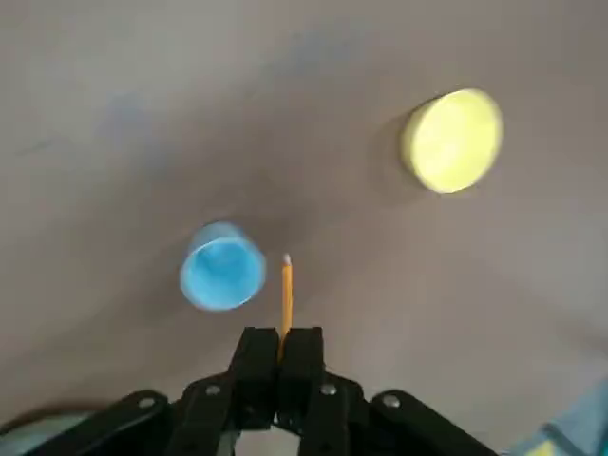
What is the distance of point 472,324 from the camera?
0.619 meters

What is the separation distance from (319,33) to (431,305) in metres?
0.416

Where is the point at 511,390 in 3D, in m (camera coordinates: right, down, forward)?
(0.407, 0.316, 0.724)

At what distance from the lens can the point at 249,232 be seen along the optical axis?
43.8cm

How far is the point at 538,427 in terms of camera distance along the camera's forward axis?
2.636 ft

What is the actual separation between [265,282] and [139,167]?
200 mm

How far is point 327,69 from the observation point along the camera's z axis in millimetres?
401

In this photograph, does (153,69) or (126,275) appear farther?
(126,275)

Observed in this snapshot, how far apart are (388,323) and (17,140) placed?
501 millimetres

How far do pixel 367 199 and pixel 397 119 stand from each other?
105mm

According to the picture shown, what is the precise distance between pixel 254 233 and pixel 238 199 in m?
0.045

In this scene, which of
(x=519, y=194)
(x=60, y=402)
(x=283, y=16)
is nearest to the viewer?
(x=283, y=16)

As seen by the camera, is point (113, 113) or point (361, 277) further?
point (361, 277)

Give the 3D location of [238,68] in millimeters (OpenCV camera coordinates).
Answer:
(-69, -167, 374)

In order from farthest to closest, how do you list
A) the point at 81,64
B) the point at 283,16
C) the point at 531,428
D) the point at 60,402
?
the point at 531,428 → the point at 60,402 → the point at 283,16 → the point at 81,64

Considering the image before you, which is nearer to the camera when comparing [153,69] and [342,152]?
[153,69]

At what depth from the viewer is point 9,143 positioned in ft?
1.102

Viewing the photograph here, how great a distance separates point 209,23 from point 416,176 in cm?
30.1

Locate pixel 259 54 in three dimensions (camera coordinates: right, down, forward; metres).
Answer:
(-0.048, -0.182, 0.375)

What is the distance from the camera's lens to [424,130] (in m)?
0.458

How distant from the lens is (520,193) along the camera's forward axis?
1.803ft

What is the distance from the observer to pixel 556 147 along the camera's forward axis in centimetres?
54.0

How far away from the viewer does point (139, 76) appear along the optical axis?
13.73 inches
